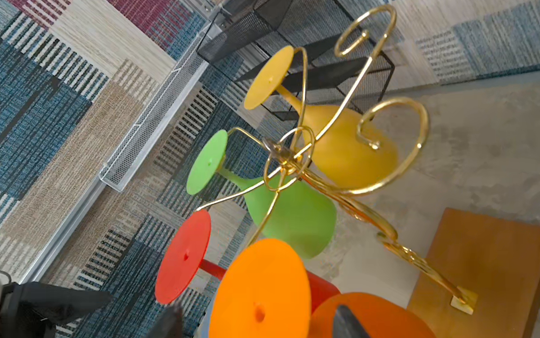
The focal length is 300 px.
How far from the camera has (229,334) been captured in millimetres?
177

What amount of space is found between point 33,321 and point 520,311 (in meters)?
0.503

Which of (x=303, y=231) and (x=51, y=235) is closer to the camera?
(x=303, y=231)

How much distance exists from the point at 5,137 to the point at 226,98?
0.527 m

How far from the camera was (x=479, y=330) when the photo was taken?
1.183ft

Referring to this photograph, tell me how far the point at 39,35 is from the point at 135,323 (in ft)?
2.283

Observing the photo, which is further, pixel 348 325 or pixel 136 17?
pixel 136 17

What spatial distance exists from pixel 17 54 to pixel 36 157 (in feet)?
0.700

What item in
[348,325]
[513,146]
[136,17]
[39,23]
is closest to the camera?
[348,325]

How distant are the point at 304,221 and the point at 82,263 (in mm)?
639

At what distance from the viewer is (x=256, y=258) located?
0.187 metres

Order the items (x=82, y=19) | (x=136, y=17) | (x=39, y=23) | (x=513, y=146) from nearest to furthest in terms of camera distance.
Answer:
1. (x=513, y=146)
2. (x=39, y=23)
3. (x=82, y=19)
4. (x=136, y=17)

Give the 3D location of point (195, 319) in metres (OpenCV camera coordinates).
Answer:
(-0.216, 0.399, 0.883)

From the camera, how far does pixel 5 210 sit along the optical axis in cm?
64.0

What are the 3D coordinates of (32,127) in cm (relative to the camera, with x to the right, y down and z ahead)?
(-53.2, -8.9, 65.0)

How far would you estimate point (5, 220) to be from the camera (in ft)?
2.105

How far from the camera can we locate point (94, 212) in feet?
2.402

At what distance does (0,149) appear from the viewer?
2.049 feet

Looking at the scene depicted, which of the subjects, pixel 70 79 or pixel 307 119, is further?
pixel 70 79

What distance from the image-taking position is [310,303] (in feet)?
0.488

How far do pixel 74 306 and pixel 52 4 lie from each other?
65.5 centimetres

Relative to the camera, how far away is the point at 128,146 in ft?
2.233

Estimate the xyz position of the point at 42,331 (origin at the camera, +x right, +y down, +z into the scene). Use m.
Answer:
(-0.235, 0.156, 0.312)
